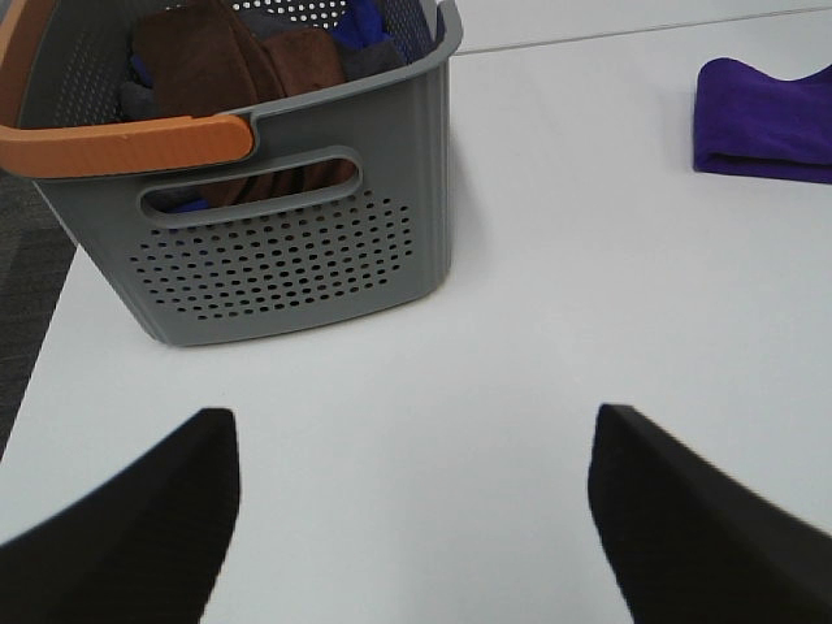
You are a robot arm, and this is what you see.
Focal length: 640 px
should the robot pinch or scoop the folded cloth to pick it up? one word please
pinch
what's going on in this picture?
a laundry basket with some dark cloths in it sits on a white table, with a folded cloth off to the right and two dark gripper fingers at the bottom.
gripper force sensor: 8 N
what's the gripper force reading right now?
the gripper force sensor reads 8 N.
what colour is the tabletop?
white
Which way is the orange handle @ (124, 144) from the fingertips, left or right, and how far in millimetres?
141 mm to the left
